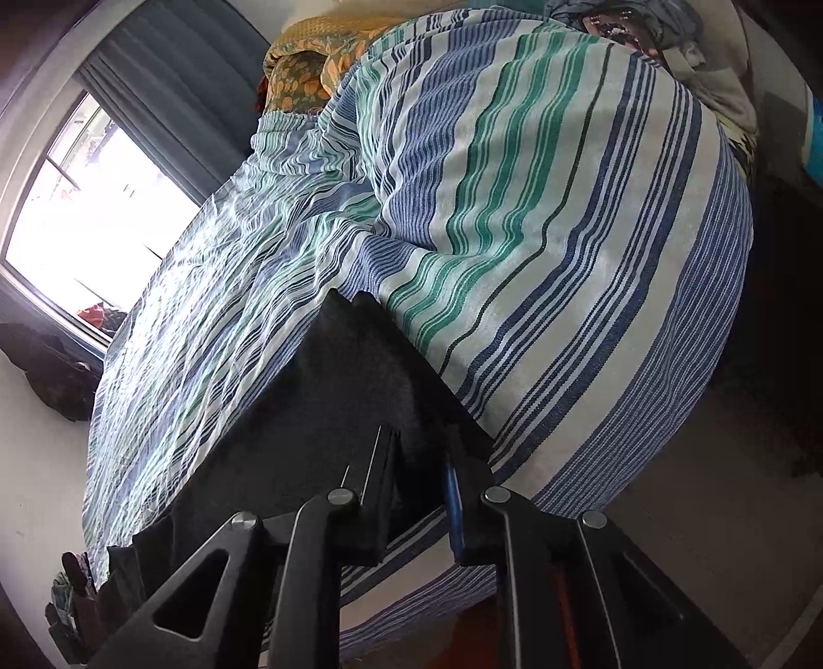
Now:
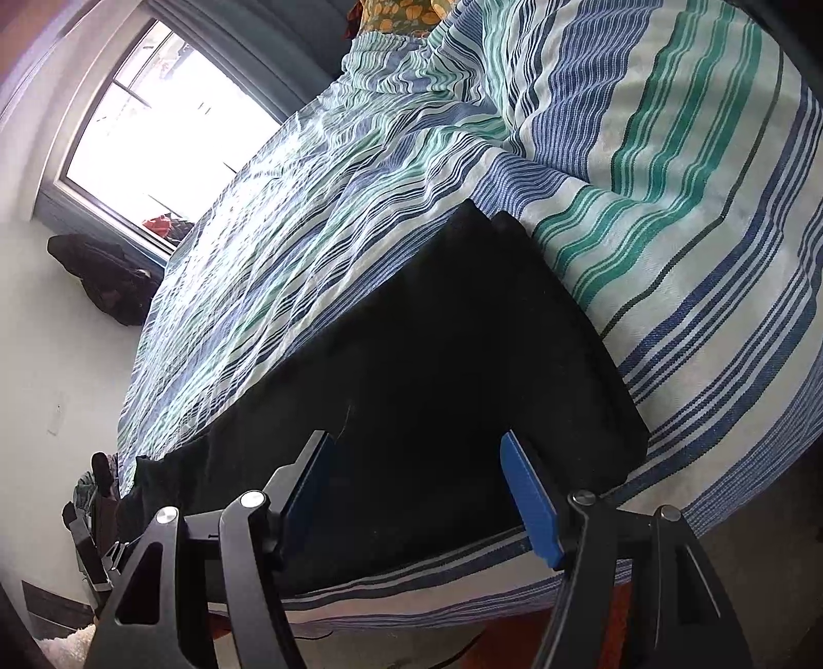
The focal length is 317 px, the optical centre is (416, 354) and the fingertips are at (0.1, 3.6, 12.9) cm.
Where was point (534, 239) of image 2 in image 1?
[387, 309]
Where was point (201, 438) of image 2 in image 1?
[165, 518]
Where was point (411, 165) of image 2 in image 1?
[306, 252]
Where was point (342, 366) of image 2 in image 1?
[264, 434]
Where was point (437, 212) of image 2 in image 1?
[322, 297]
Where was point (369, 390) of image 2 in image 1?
[285, 449]
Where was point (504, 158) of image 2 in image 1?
[369, 241]
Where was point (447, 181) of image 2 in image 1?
[329, 268]
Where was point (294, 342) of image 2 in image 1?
[228, 422]
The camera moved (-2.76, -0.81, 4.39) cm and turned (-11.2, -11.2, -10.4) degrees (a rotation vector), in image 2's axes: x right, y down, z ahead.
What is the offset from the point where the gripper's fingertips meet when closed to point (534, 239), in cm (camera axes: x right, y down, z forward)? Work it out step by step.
Match in image 1: (387, 309)
Lens distortion: too large to triangulate
Depth by eye: about 13.5 cm
Right of the camera: about 5.6 cm
Down from the camera: about -5.4 cm
Offset = (right, down, depth) - fingertips = (5.6, -5.4, 13.5) - (0.1, 3.6, 12.9) = (5.5, -9.0, 0.6) cm
Would closing now pinch that exact spot? no
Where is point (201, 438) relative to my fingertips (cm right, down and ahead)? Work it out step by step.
Match in image 1: (165, 518)
Lens distortion: too large to triangulate
Depth by eye: about 25.4 cm
Right of the camera: about -21.3 cm
Down from the camera: about 8.4 cm
Offset = (right, down, depth) - fingertips = (-21.3, 8.4, 25.4) - (0.1, 3.6, 12.9) = (-21.4, 4.8, 12.5) cm
Would closing now pinch that exact spot? no
